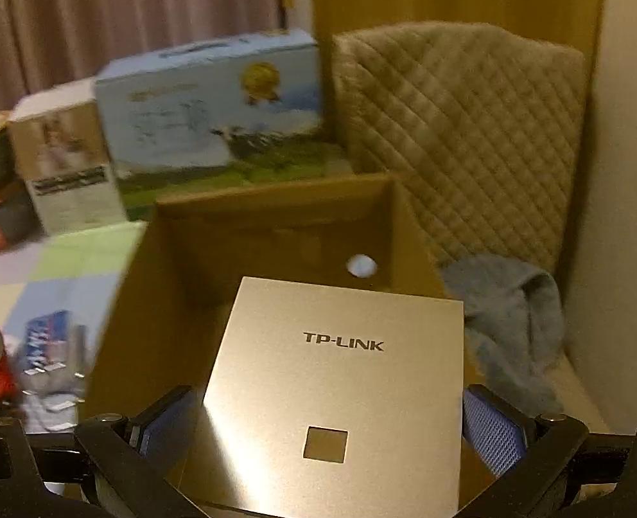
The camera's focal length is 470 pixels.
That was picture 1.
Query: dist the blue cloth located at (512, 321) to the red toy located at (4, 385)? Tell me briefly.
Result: Somewhere around 69.5 centimetres.
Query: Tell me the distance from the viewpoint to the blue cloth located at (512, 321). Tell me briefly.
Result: Maybe 71.8 centimetres.
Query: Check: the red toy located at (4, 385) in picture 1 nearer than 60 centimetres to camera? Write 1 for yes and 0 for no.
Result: 1
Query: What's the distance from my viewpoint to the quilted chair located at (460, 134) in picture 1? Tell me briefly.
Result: Around 69.0 centimetres.
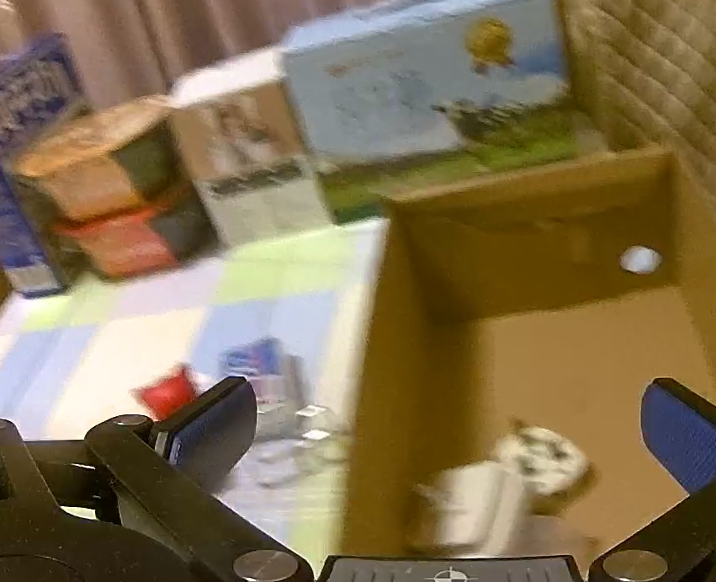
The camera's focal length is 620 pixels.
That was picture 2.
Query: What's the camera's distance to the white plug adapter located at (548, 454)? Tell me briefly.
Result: Depth: 35.7 centimetres.
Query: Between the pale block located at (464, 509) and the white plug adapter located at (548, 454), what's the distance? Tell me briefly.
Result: My estimate is 6.7 centimetres.
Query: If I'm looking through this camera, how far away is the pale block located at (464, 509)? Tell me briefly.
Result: The camera is 32.6 centimetres from the pale block located at (464, 509).
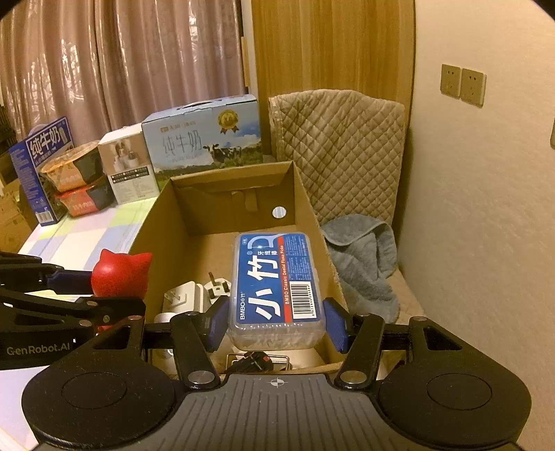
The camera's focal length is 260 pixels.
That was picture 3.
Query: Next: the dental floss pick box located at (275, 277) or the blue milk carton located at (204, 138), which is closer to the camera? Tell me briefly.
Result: The dental floss pick box sits closer.
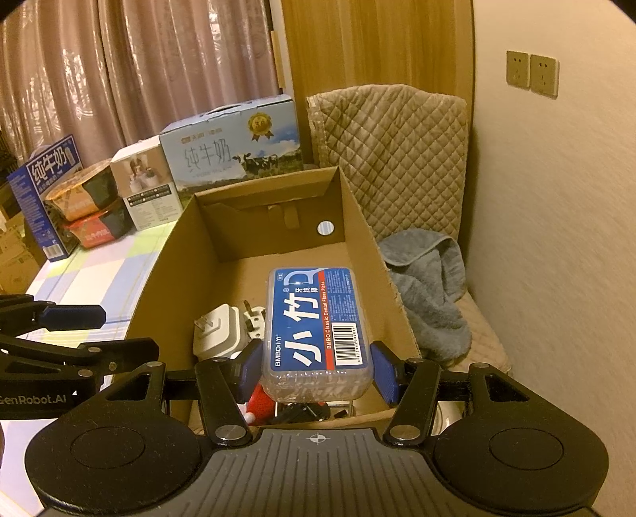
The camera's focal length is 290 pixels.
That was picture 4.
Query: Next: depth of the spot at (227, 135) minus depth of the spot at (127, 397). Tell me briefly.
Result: Close to 43.3 centimetres.
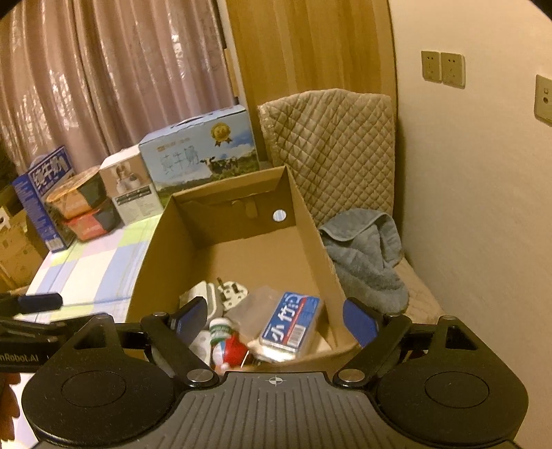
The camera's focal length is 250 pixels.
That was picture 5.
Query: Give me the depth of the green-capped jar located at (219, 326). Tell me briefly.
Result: Close to 31.1 centimetres.
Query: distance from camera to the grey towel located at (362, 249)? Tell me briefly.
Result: Around 72.6 centimetres.
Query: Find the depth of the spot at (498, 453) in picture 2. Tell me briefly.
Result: It's 36.8 centimetres away.
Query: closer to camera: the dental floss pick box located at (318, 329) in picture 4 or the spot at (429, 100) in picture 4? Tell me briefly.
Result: I'd say the dental floss pick box located at (318, 329) in picture 4.
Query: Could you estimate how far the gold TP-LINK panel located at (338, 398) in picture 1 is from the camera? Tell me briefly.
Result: It's about 13.3 centimetres away.
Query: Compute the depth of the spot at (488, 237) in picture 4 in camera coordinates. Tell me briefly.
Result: Its depth is about 75.1 centimetres.
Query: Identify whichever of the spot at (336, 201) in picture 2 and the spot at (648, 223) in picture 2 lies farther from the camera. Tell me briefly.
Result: That would be the spot at (336, 201) in picture 2.
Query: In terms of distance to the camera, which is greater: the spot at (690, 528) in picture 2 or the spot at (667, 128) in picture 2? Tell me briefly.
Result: The spot at (667, 128) in picture 2 is farther.
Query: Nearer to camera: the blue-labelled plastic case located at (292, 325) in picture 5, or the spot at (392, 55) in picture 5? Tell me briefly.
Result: Going with the blue-labelled plastic case located at (292, 325) in picture 5.
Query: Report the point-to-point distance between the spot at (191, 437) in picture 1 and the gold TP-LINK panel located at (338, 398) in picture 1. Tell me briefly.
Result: Looks like 4.3 centimetres.
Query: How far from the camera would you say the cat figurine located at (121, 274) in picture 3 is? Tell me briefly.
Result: About 15.0 centimetres.
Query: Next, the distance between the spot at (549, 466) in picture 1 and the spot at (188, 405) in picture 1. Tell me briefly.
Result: Around 9.4 centimetres.
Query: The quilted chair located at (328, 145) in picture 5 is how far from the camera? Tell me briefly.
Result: Maybe 70.1 centimetres.
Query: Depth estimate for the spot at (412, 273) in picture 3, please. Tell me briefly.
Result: Depth: 84.6 centimetres.
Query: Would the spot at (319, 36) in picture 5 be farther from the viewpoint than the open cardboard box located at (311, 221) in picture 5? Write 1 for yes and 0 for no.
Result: 1
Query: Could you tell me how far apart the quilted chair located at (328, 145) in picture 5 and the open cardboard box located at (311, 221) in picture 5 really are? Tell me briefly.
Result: It's about 48.9 centimetres.
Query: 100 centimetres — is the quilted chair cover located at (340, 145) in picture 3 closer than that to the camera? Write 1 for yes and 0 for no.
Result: 1
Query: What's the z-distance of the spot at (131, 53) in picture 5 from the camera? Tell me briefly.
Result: Around 102.6 centimetres.
